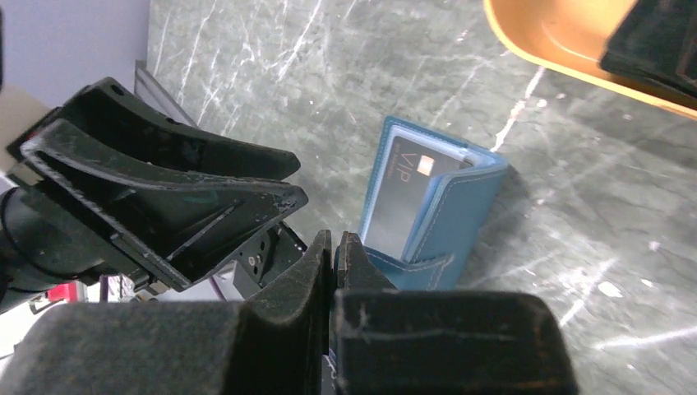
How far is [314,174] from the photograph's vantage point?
304 millimetres

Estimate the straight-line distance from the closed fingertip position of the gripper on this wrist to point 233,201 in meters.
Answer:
0.074

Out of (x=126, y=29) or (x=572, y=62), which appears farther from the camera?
(x=126, y=29)

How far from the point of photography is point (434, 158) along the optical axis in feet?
0.702

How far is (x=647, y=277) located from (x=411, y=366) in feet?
0.606

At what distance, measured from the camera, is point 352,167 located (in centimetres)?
27.4

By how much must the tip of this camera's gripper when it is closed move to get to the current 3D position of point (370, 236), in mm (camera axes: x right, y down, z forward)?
(17, 10, 102)

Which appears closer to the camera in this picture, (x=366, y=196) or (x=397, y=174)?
(x=397, y=174)

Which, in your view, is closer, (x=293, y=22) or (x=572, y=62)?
(x=572, y=62)

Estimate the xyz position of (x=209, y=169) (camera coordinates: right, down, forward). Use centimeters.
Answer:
(-9.2, -1.7, 22.4)

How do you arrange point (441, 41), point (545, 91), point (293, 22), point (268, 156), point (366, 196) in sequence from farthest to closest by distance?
1. point (293, 22)
2. point (366, 196)
3. point (268, 156)
4. point (441, 41)
5. point (545, 91)

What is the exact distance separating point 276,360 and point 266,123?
31.5 centimetres

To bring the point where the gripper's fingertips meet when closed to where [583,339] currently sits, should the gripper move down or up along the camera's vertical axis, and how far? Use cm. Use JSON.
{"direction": "down", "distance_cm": 5.5}

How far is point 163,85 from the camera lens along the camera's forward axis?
49.1 cm

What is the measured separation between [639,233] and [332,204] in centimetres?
20.1

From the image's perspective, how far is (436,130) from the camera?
22.0 cm

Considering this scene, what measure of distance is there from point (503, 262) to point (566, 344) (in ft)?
0.170

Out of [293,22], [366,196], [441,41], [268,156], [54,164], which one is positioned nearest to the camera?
[54,164]

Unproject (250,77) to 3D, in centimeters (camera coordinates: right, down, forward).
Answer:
(-10.2, -11.5, 34.7)

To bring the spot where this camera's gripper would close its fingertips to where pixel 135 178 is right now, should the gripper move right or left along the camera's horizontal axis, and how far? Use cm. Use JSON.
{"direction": "left", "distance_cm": 9.4}

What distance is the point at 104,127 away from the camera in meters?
0.199

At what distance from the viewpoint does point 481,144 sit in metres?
0.203

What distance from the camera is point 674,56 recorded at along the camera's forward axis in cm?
12.2

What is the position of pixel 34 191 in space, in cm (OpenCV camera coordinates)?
(-13.9, -0.2, 15.3)

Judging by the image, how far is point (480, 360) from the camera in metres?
0.030

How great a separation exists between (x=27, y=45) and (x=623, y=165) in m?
0.615

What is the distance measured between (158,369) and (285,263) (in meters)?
0.331
